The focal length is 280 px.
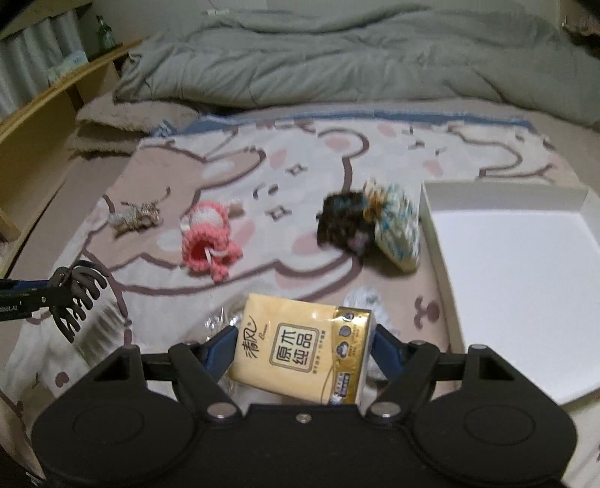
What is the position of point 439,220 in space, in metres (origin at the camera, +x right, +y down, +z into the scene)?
(0.170, -0.051, 0.327)

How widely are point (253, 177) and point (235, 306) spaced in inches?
10.46

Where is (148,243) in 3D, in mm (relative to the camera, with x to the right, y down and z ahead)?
(-250, -27, 391)

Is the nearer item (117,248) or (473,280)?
(473,280)

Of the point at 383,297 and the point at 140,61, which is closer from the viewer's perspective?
the point at 383,297

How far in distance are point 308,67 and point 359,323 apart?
72.5 centimetres

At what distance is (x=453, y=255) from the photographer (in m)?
0.293

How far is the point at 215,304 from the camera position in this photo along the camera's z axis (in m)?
0.300

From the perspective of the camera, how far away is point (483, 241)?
296 mm

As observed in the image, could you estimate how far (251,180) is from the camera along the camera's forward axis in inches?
17.39

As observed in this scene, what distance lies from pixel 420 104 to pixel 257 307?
2.233 ft

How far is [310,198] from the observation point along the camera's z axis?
389 mm

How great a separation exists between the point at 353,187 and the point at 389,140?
0.152 meters

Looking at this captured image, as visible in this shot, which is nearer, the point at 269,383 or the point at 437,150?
the point at 269,383

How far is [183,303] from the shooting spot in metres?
0.309

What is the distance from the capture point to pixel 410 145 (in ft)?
1.451

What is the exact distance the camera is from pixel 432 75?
0.565m

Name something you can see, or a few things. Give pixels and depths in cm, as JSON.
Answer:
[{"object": "clip", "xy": [77, 297], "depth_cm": 21.1}, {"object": "blue-and-white pouch", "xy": [396, 225], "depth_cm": 24.9}, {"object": "shallow white box", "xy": [506, 263], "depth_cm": 27.1}, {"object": "yellow tissue pack", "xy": [296, 345], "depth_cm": 11.7}]
